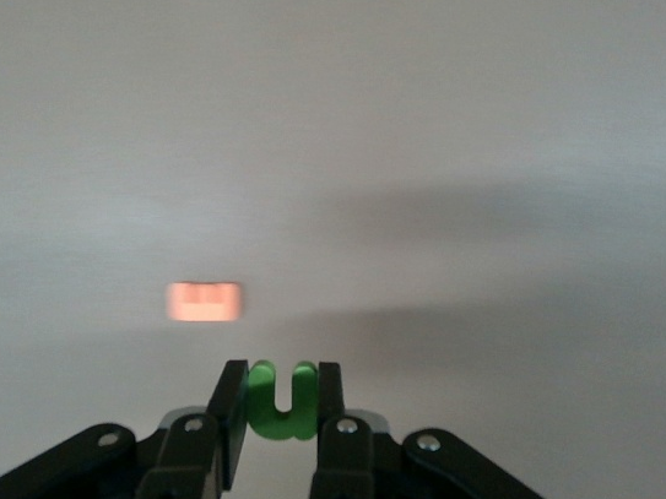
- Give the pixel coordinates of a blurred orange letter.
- (206, 300)
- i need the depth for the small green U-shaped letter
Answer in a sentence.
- I'd say 5.7 inches.
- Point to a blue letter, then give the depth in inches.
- I don't see the blue letter anywhere in the frame.
